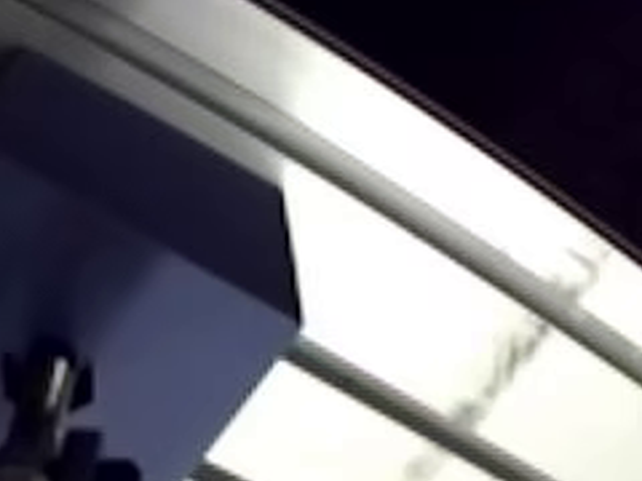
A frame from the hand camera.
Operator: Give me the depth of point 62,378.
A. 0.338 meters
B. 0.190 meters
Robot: B
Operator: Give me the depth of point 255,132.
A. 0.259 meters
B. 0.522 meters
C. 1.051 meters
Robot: A
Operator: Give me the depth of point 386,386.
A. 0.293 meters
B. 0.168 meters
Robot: A
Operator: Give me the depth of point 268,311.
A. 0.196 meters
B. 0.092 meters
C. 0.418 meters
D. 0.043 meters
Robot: A
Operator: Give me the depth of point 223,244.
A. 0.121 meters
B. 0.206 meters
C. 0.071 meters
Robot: B
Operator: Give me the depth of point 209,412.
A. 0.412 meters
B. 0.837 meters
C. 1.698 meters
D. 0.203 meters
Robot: D
